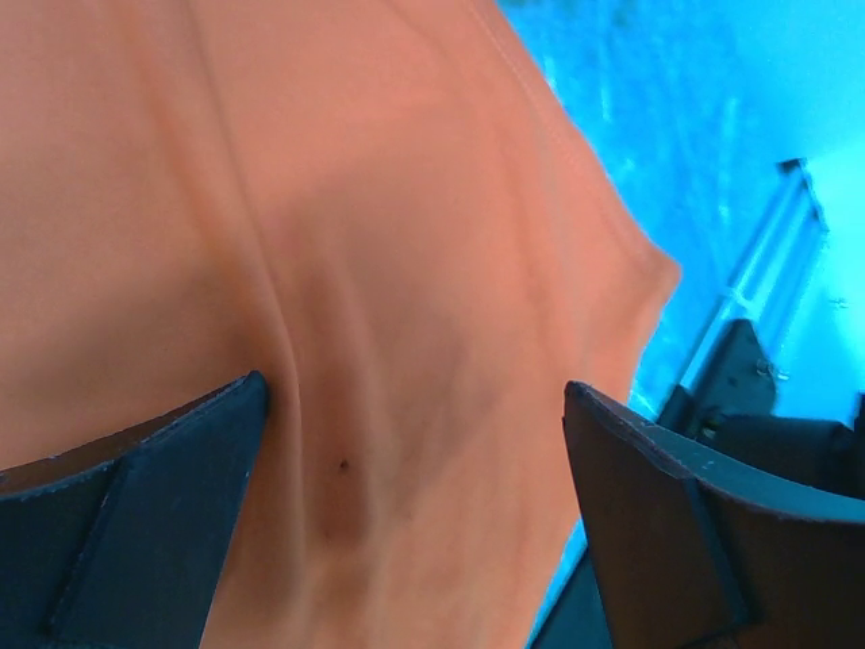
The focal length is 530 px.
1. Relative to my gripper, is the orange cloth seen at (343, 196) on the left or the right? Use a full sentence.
The orange cloth seen at (343, 196) is positioned to the gripper's left.
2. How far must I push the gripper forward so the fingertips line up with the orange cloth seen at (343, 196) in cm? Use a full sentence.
Ignoring sideways offset, the orange cloth seen at (343, 196) is ahead of the fingertips along the approach axis by 6.3 centimeters.
